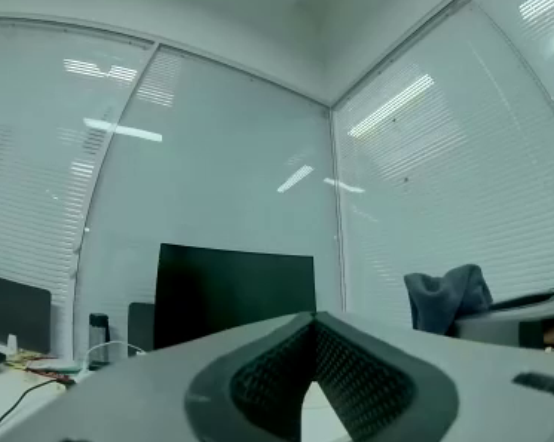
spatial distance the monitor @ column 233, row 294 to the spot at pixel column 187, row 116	91.8 cm
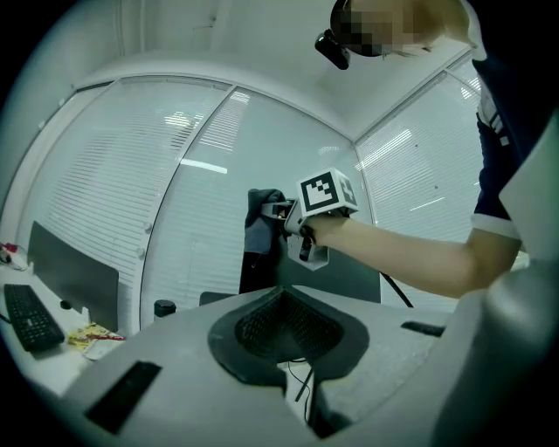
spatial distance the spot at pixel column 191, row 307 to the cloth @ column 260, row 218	42.1 cm
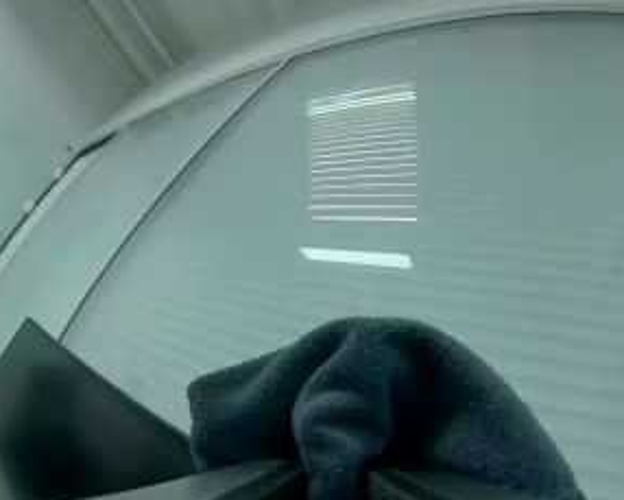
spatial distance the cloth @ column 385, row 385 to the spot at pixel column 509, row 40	94.8 cm
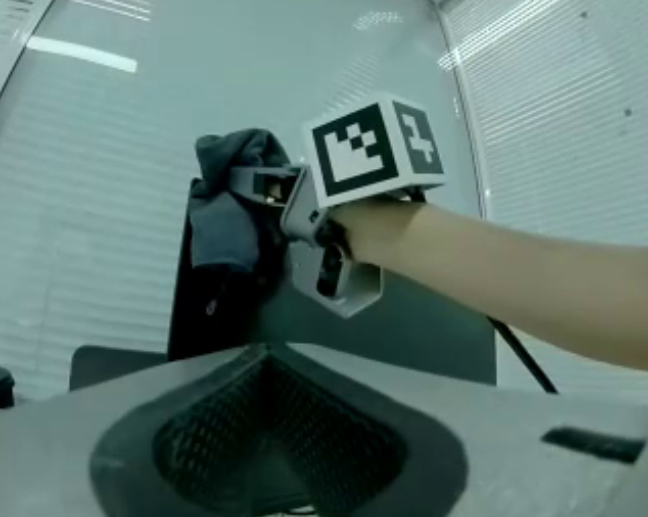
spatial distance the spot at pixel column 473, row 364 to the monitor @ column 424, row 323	17.6 cm
